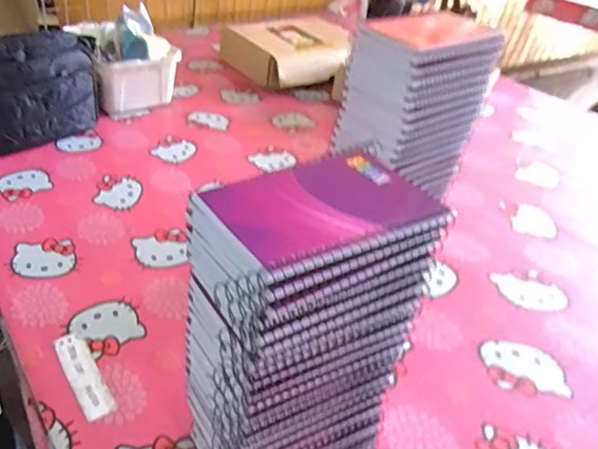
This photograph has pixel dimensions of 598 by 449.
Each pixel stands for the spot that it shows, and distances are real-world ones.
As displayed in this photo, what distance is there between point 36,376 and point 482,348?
48.0 centimetres

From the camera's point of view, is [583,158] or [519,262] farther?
[583,158]

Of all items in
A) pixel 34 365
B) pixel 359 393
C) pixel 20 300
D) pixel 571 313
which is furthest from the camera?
pixel 571 313

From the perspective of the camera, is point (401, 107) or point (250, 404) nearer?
point (250, 404)

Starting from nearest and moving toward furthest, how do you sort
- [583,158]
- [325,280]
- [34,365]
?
[325,280] < [34,365] < [583,158]

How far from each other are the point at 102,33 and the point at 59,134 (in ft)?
1.064

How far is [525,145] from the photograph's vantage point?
1.110 meters

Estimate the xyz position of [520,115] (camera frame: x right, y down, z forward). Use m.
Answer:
(0.434, -0.224, 1.242)

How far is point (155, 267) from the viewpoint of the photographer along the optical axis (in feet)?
2.143

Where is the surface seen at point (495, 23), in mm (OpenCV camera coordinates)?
(702, -750, 2242)

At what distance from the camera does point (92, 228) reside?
0.685 meters

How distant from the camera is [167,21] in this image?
4.673ft

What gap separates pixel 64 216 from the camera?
0.698 meters

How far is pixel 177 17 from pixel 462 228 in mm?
1008

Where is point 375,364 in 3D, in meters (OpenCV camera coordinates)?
(0.050, 0.099, 0.402)

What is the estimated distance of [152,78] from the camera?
37.44 inches

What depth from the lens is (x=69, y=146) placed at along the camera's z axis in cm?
84.3

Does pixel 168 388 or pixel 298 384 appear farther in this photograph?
pixel 168 388

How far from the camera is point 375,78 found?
584 mm

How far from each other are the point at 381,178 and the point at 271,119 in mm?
711

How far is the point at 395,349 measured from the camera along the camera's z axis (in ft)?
1.327

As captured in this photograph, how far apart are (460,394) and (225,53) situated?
0.935m

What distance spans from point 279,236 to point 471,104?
42.2cm
